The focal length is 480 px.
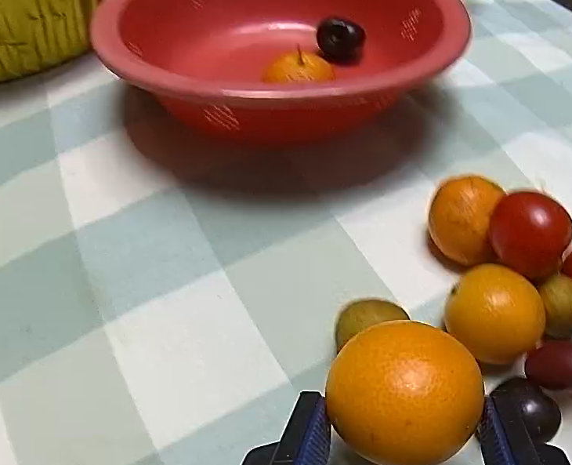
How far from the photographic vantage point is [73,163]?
22.8 centimetres

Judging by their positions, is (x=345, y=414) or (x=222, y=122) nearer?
(x=345, y=414)

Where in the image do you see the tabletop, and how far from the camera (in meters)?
(27, 267), 0.189 meters

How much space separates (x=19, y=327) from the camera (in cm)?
17.2

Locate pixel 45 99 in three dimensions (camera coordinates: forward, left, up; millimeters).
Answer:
(265, 152, 83)

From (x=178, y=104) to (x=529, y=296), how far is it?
16.7 centimetres

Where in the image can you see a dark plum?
(533, 405)

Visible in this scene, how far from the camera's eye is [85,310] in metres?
0.178

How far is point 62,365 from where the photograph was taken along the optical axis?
0.163 m

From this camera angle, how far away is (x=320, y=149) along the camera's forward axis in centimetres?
23.4

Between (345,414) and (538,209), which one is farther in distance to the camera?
(538,209)

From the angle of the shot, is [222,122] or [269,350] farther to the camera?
[222,122]

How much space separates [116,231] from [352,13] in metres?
0.204

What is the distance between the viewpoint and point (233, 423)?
0.497 feet

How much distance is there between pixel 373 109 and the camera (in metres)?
0.212

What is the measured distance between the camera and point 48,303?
0.179 meters

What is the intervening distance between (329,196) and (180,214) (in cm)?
6.6

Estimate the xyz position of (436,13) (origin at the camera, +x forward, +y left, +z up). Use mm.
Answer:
(243, -77, 125)

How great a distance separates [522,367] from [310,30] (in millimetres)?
247

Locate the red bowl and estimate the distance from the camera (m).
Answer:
(278, 24), 0.307 m
